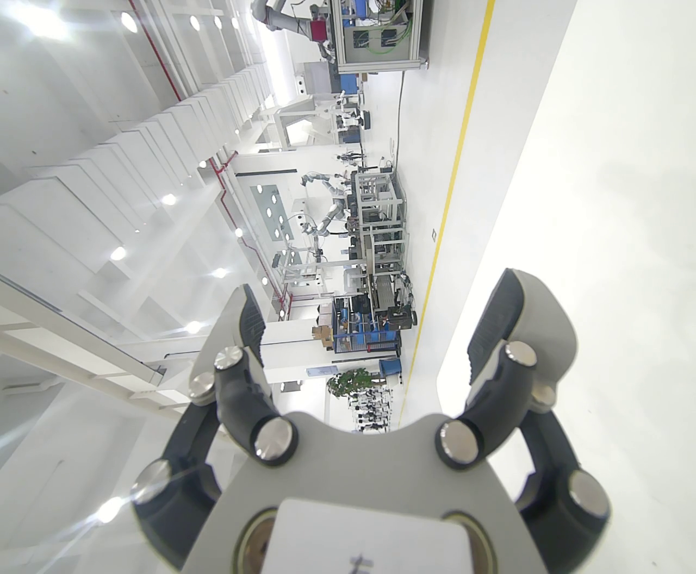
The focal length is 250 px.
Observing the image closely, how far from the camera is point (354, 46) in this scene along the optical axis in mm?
2421

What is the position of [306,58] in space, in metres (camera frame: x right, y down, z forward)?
(-1.213, -4.109, 4.729)

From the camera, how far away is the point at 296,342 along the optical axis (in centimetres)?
628.7

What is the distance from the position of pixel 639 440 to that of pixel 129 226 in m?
3.881

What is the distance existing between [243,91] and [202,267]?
141.49 inches

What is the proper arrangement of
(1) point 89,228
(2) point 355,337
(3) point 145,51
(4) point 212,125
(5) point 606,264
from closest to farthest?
(5) point 606,264
(1) point 89,228
(3) point 145,51
(4) point 212,125
(2) point 355,337

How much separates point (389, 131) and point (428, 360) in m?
4.053

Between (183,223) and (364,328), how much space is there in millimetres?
4090

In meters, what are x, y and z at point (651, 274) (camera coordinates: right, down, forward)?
(0.210, 0.004, 0.180)

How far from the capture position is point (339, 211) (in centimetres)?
424.8

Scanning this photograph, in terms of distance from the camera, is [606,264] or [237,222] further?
[237,222]

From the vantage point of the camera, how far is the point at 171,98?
357.7 cm

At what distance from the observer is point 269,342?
6.332 meters

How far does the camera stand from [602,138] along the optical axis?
0.679ft

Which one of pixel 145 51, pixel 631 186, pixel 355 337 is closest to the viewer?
pixel 631 186

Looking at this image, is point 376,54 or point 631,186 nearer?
point 631,186

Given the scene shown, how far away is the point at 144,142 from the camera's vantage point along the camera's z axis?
2831mm

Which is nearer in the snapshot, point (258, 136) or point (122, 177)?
point (122, 177)

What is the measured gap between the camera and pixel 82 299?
3.250 metres

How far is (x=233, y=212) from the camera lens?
6.098m

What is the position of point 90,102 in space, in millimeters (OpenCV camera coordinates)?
(-3072, -1833, 2649)

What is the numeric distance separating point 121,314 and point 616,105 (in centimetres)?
506.6

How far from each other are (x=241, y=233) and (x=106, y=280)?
121.98 inches
